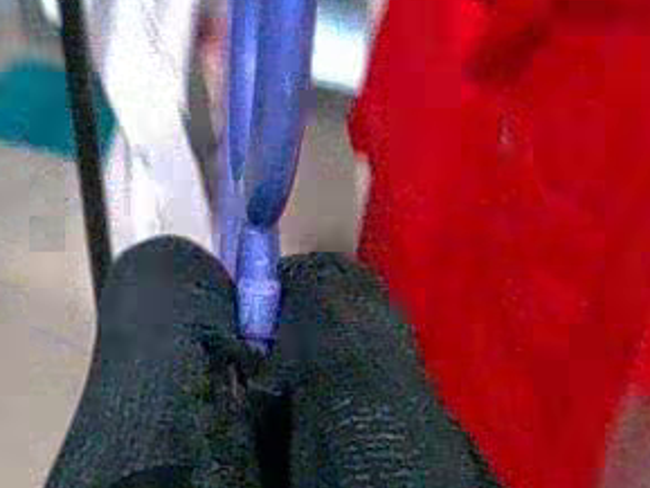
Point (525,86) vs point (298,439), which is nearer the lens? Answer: point (298,439)
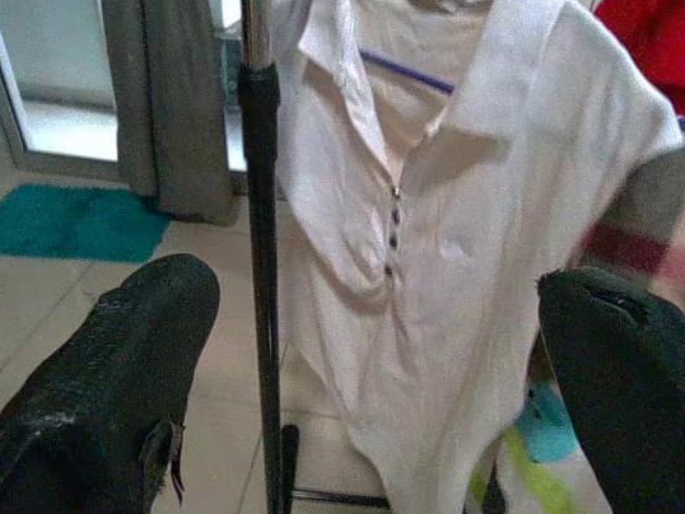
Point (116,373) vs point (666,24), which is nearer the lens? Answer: point (116,373)
